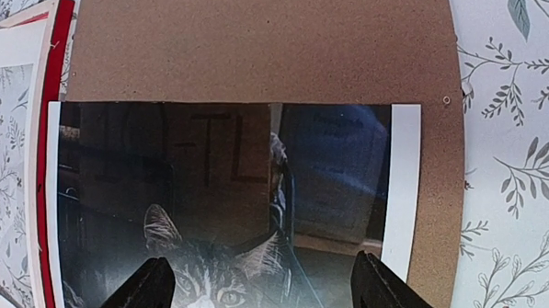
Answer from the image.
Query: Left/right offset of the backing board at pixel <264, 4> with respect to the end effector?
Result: 0.004 m right
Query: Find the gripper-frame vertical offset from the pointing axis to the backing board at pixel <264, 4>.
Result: 0.068 m up
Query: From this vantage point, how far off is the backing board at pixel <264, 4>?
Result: around 0.192 m
